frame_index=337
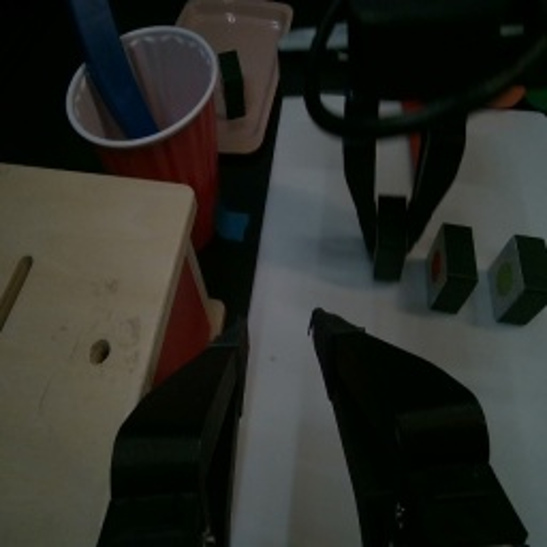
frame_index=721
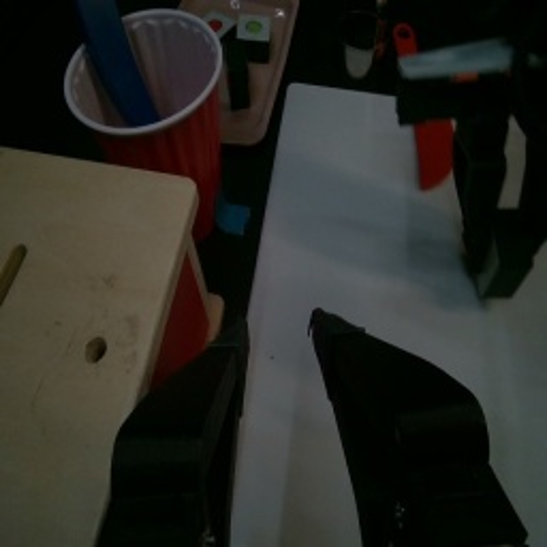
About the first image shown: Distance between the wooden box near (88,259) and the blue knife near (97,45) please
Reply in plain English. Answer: The Euclidean distance from the wooden box near (88,259) to the blue knife near (97,45) measures 4.8 inches.
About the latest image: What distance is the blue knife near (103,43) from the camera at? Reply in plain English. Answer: Seen from the camera, the blue knife near (103,43) lies at a depth of 8.1 inches.
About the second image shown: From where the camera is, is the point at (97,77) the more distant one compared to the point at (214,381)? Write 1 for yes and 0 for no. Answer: 1
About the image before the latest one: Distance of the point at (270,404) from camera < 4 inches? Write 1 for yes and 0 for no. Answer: 0
